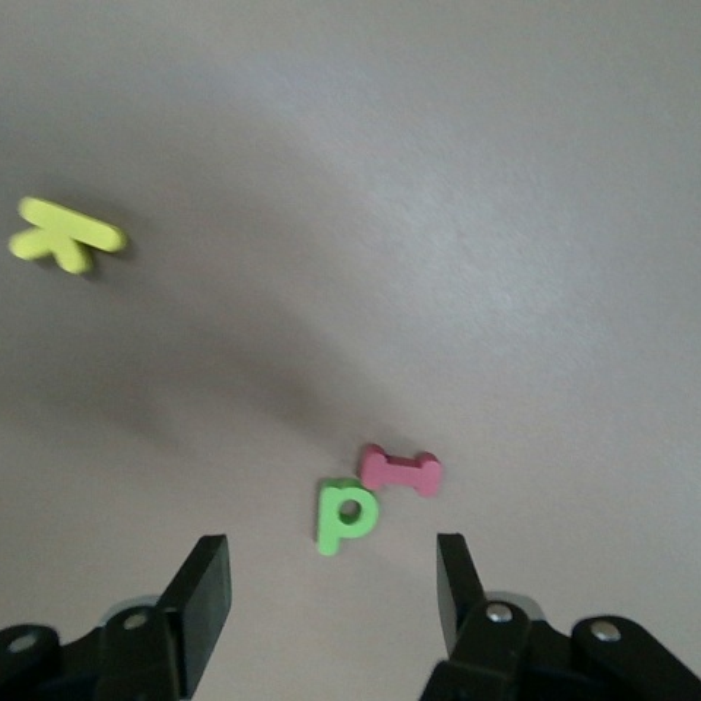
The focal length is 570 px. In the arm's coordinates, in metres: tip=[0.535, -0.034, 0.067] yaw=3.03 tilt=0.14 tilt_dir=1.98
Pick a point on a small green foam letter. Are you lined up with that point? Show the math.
Small green foam letter: pixel (339, 522)
Going straight down, the gripper lands at: (329, 453)
Offset right in the image ≈ 0.004 m
Offset up in the image ≈ -0.028 m
Image right, in the arm's axes = (cos(yaw), sin(yaw)) = (cos(3.03), sin(3.03)) = (-0.994, 0.111)
Image up, in the arm's axes = (-sin(yaw), cos(yaw)) = (-0.111, -0.994)
Move = offset right × image right + offset up × image up = 0.004 × (-0.994, 0.111) + (-0.028) × (-0.111, -0.994) = (-0.001, 0.028) m
Target = tip + move = (0.535, -0.034) + (-0.001, 0.028) = (0.534, -0.006) m
Distance to move = √((-0.001)² + 0.028²) = 0.028 m
Lined up (within 0.02 m)? 0.028 ≥ 0.02, so no
